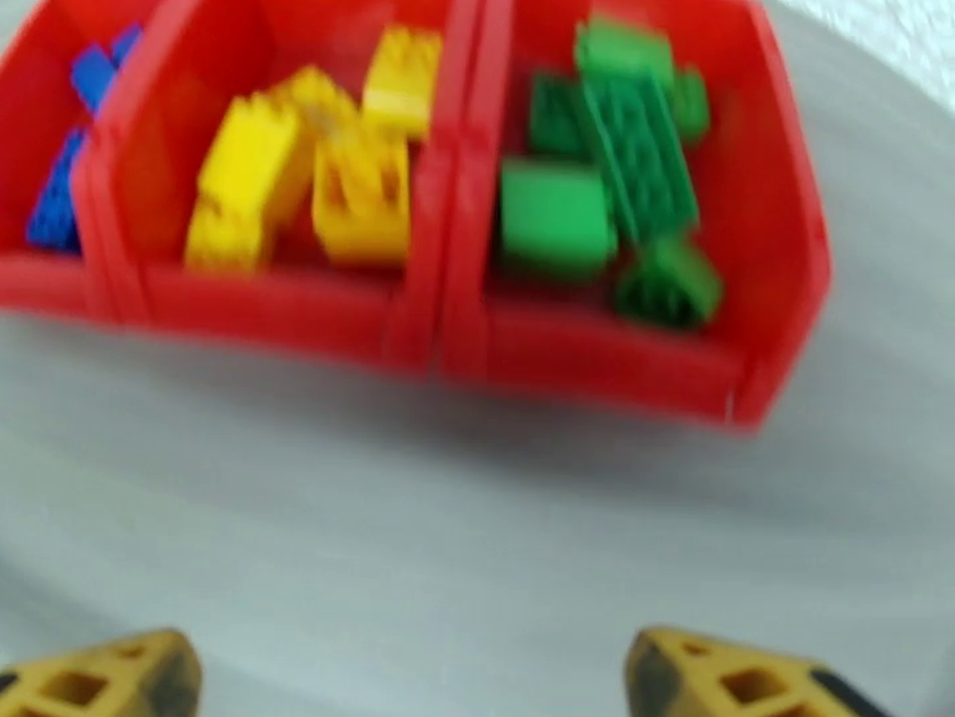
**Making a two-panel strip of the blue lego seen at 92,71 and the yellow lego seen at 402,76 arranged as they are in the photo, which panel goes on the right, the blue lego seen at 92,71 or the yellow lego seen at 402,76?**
the yellow lego

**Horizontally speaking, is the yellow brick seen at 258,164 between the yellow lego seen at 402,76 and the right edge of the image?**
no

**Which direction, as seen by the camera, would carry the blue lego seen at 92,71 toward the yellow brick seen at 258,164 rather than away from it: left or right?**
right

